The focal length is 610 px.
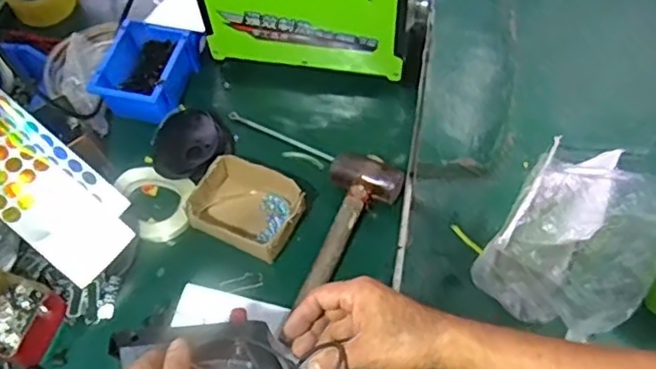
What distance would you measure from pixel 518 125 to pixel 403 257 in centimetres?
62.0

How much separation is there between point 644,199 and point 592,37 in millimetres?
926

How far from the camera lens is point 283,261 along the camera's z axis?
838 mm

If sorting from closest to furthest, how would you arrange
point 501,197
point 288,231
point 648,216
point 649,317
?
point 288,231 → point 648,216 → point 649,317 → point 501,197

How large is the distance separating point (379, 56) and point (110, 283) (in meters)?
0.499

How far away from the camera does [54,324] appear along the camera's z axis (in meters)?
0.796

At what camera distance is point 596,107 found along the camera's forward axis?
1.859 m

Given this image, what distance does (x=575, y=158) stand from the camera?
1.826m

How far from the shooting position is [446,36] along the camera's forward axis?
6.257 feet

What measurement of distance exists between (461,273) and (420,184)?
0.269m

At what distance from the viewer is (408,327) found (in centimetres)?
49.9

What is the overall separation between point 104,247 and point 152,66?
13.11 inches

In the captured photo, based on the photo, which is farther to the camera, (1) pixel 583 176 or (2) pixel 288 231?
(1) pixel 583 176

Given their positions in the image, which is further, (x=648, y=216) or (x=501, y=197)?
(x=501, y=197)

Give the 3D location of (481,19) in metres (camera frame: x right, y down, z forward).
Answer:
(0.499, -0.538, 1.989)

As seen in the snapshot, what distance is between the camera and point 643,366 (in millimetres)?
412

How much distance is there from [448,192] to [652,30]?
96.6 centimetres

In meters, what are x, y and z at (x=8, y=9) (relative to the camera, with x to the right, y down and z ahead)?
(-0.556, -0.305, 1.068)

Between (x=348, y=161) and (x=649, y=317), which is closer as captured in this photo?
(x=348, y=161)

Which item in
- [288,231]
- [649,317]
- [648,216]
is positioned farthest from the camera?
[649,317]

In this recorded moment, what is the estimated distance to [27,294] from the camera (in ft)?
2.676

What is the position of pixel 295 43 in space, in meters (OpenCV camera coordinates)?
(-0.049, -0.210, 0.917)

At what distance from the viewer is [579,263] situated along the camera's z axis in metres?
1.312
